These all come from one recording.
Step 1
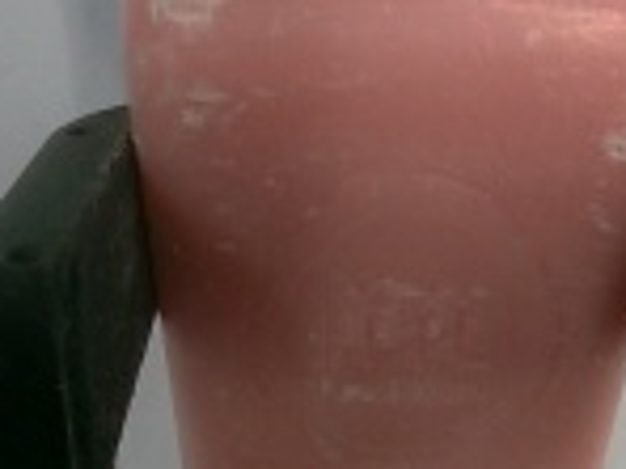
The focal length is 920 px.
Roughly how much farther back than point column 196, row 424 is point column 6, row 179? 8.9 centimetres
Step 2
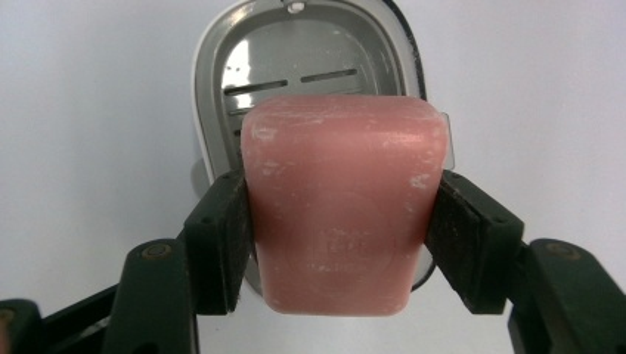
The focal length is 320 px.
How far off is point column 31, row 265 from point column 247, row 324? 11.6 centimetres
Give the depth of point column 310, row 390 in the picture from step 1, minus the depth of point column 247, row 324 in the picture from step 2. -8.5 centimetres
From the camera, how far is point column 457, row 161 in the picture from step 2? 18.0 centimetres
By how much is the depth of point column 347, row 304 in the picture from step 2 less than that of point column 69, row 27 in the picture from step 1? 8.8 centimetres
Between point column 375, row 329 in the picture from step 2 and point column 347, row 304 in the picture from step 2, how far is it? 10.7 centimetres
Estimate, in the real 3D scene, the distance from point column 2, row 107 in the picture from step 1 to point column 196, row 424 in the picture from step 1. 11.1 centimetres
